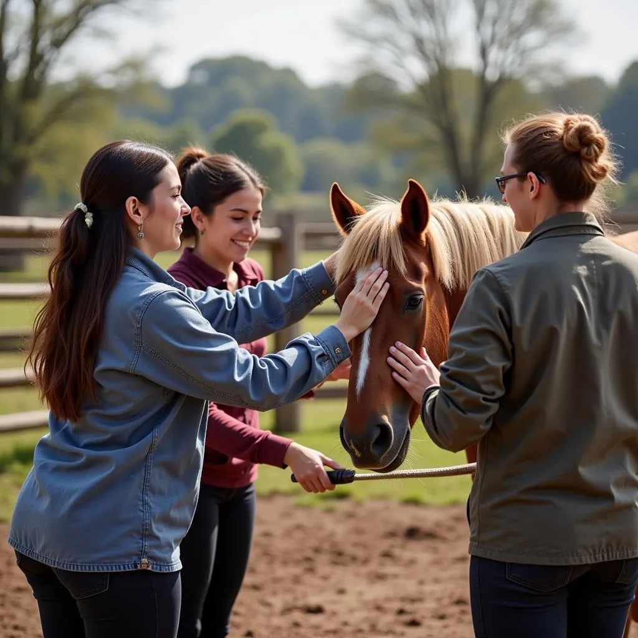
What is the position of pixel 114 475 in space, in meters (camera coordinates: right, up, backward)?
(-0.49, -0.37, -1.84)

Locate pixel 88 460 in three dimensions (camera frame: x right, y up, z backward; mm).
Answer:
(-553, -339, -1861)

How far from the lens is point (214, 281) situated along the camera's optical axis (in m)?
2.94

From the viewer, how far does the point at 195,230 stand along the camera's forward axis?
121 inches

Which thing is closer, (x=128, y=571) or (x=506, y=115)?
(x=128, y=571)

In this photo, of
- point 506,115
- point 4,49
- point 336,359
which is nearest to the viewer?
point 336,359

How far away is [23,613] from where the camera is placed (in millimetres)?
4012

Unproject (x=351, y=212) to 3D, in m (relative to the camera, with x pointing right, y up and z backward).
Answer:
(0.11, 0.37, -2.68)

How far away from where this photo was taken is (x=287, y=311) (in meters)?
2.72

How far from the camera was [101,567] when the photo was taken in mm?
1808

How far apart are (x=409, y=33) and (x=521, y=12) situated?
5043 millimetres

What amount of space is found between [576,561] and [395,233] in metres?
1.06

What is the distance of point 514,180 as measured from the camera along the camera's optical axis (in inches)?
72.9

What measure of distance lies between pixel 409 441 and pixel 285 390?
0.44 metres

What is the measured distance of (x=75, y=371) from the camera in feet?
6.18

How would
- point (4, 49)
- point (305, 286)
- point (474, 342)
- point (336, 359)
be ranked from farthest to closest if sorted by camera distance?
point (4, 49), point (305, 286), point (336, 359), point (474, 342)

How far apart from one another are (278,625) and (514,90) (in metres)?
34.6

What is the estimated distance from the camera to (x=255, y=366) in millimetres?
2008

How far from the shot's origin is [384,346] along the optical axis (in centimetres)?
220

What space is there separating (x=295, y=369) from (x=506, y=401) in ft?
1.85

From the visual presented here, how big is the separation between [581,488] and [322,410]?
25.5 feet

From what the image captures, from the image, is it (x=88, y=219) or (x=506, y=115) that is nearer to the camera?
(x=88, y=219)

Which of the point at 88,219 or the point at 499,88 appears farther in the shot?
the point at 499,88
